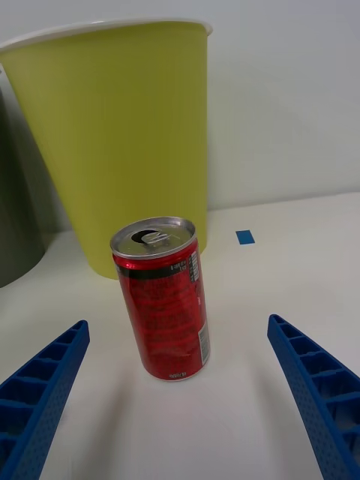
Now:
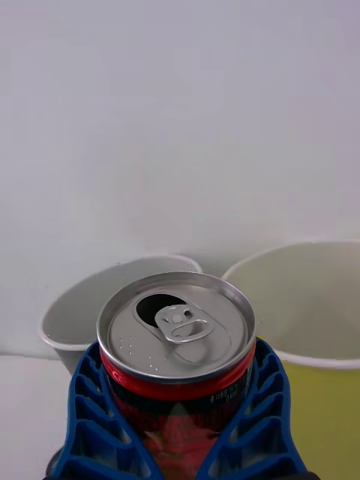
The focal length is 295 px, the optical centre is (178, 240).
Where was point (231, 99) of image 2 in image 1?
out of view
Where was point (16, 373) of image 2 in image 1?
out of view
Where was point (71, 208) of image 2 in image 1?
out of view
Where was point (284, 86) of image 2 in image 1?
out of view
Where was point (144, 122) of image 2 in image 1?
out of view
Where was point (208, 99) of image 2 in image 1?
out of view
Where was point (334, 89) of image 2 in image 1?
out of view
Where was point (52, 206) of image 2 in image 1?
out of view
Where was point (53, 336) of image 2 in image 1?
out of view
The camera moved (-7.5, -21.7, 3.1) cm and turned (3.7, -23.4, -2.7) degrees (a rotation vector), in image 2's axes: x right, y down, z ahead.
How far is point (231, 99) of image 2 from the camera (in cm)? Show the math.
In image 1: out of view, so can't triangulate
Depth by eye ≈ 31.7 cm
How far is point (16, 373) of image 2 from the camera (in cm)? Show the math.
In image 1: out of view, so can't triangulate
Depth by eye ≈ 65.1 cm
